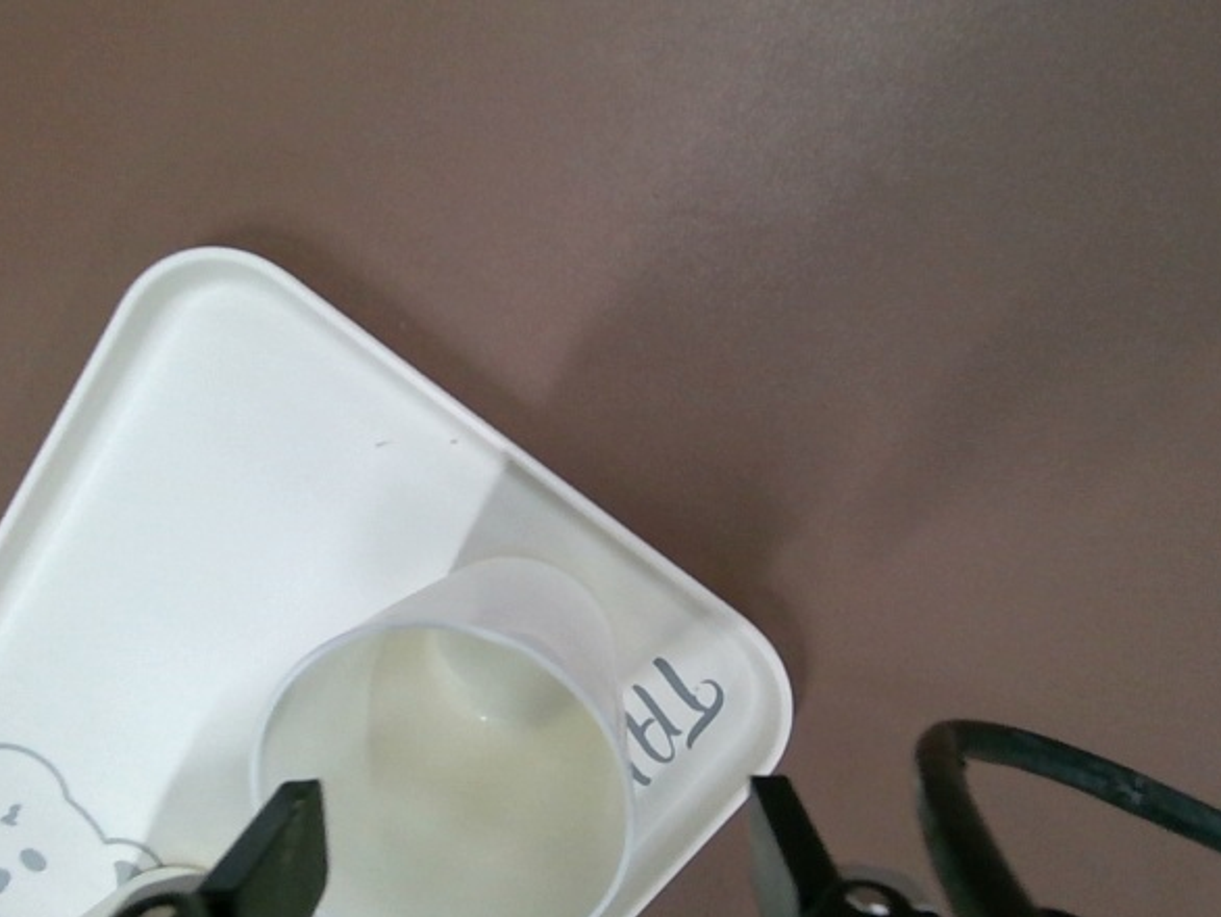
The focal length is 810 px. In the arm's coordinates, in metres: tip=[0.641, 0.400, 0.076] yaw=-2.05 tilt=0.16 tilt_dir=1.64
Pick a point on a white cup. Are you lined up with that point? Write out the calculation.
White cup: at (451, 803)
Spot straight below the gripper: (584, 655)
Offset right in the picture ~ -0.028 m
Offset up in the picture ~ -0.024 m
Picture right, in the arm's axes = (cos(yaw), sin(yaw)) = (cos(-2.05), sin(-2.05)) = (-0.461, -0.887)
Picture up, in the arm's axes = (-sin(yaw), cos(yaw)) = (0.887, -0.461)
Move = offset right * picture right + offset up * picture up = -0.028 * (-0.461, -0.887) + (-0.024) * (0.887, -0.461) = (-0.008, 0.036) m
Goal = tip + move = (0.641, 0.400) + (-0.008, 0.036) = (0.633, 0.436) m
Length of the move = sqrt((-0.008)**2 + 0.036**2) = 0.037 m
Lined up (within 0.02 m)? 0.037 >= 0.02, so no
